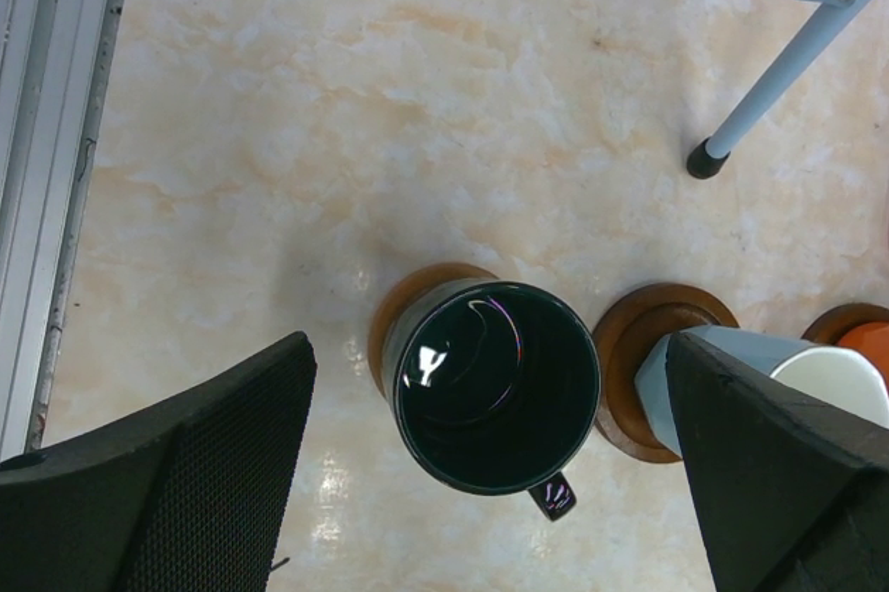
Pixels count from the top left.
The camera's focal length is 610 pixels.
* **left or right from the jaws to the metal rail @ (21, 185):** left
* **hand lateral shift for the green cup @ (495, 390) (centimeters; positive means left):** -0.3
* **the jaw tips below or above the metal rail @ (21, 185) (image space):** below
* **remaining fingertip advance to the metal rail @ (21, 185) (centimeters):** 14.7
